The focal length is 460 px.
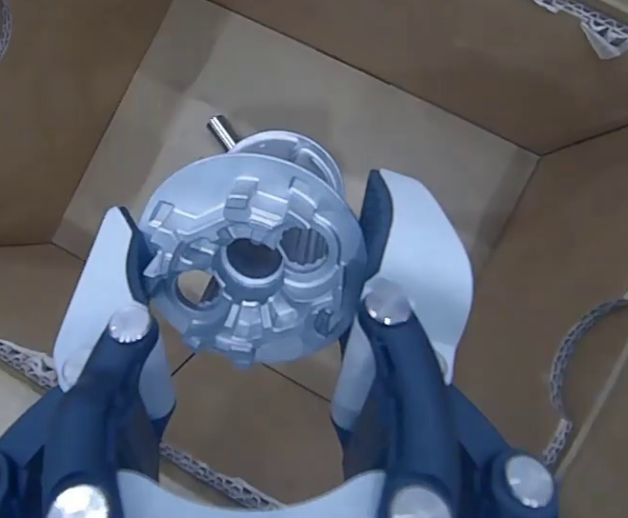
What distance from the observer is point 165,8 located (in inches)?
12.09

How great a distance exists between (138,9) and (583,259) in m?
0.30

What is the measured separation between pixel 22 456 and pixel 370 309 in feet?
0.20

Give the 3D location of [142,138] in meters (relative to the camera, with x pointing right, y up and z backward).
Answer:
(-0.128, 0.082, -0.322)

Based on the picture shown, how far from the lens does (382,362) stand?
84 millimetres

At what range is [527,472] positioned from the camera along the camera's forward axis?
0.07m

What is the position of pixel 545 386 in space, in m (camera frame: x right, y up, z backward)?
(0.104, -0.059, -0.228)

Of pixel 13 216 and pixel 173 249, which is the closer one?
pixel 173 249

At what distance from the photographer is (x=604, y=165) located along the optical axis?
0.795 ft

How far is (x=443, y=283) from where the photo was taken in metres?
0.10

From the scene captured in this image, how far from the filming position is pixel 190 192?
0.11m

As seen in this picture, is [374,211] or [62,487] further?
[374,211]

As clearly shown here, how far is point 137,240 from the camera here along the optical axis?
0.11 meters

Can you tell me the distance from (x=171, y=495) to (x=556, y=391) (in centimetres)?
20.1

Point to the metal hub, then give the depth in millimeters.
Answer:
(250,273), 121 millimeters

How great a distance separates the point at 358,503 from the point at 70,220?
1.064ft

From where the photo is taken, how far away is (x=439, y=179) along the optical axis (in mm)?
324

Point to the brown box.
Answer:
(438,56)

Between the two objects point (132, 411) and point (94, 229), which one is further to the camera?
point (94, 229)
